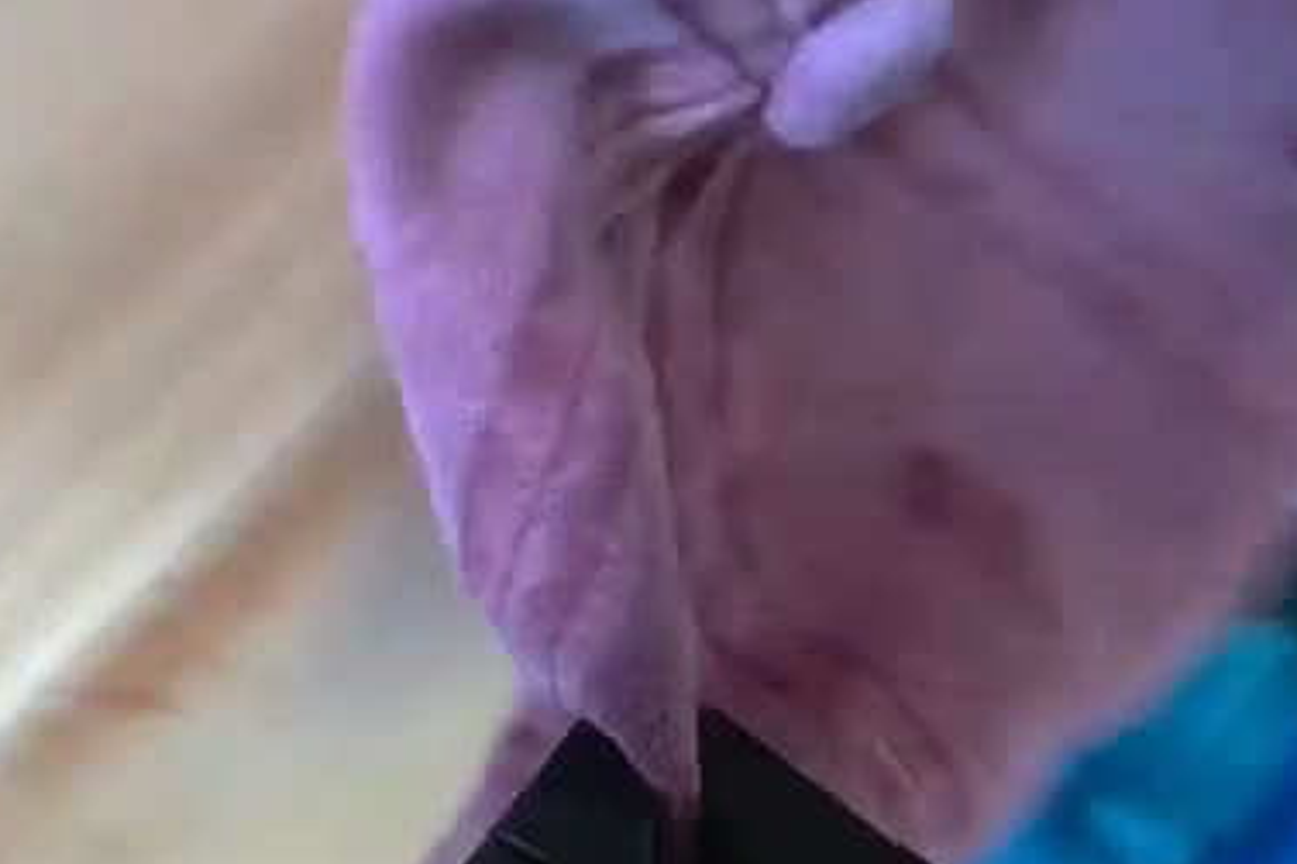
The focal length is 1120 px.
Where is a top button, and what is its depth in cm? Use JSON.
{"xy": [851, 67], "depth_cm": 12.5}
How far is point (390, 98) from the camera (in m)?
0.11
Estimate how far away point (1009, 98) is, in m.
0.14
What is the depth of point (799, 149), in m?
0.13
